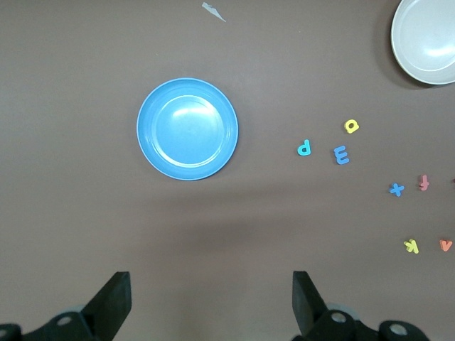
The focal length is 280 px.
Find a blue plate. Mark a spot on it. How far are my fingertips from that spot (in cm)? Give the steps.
Where the fingertips would meet: at (212, 277), depth ≈ 16.4 cm
Blue plate: at (187, 118), depth ≈ 55.2 cm
Forward = object depth - fingertip depth = 55.2 - 16.4 = 38.8 cm
Right of the fingertips ≈ -7.5 cm
Down from the fingertips ≈ -17.2 cm
Distance = √(forward² + right² + down²) = √(38.8² + (-7.5)² + (-17.2)²) = 43.1 cm
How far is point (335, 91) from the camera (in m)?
0.550
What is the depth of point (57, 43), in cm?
53.2
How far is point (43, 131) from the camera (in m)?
0.557
